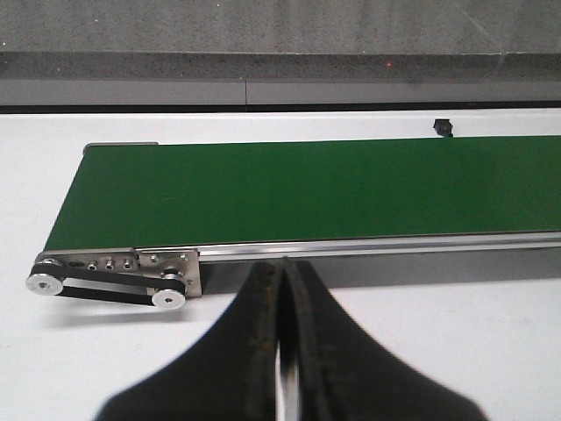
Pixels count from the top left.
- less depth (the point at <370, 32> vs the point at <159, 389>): the point at <159, 389>
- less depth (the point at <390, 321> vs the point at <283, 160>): the point at <390, 321>
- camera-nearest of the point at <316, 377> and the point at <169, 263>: the point at <316, 377>
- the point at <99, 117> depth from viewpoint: 0.641 meters
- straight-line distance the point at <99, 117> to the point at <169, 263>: 0.362 meters
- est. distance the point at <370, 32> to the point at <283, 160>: 0.316 meters
